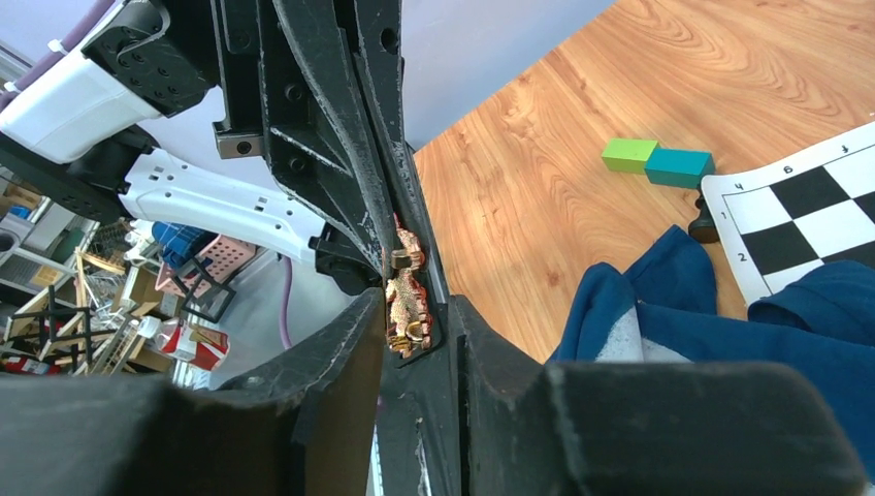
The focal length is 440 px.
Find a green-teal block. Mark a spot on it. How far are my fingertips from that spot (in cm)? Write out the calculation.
Where the fingertips would meet: at (415, 299), depth ≈ 14.9 cm
Green-teal block: at (624, 157), depth ≈ 43.5 cm
Forward = object depth - fingertip depth = 43.5 - 14.9 = 28.6 cm
Right of the fingertips ≈ 19.5 cm
Down from the fingertips ≈ -10.5 cm
Total distance = √(forward² + right² + down²) = √(28.6² + 19.5² + (-10.5)²) = 36.2 cm
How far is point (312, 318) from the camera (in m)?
0.655
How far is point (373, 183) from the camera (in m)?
0.144
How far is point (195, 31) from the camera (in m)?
0.238
